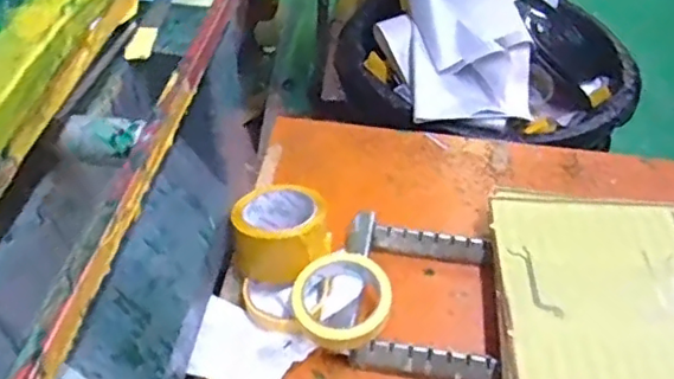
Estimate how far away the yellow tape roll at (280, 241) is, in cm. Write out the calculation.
Opposite edges: (232, 235), (331, 235)
Physical span ≈ 10.8 cm
Span in the image = 331 − 232 = 99 px
Focal length ≈ 680 px
Distance from the camera = focal length × physical span ÷ span in the image = 680 × 10.8 ÷ 99 = 74.2 cm
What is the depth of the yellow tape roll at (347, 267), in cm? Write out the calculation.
Opposite edges: (340, 249), (340, 353)
Physical span ≈ 10.6 cm
Span in the image = 353 − 249 = 104 px
Distance from the camera = focal length × physical span ÷ span in the image = 680 × 10.6 ÷ 104 = 69.3 cm
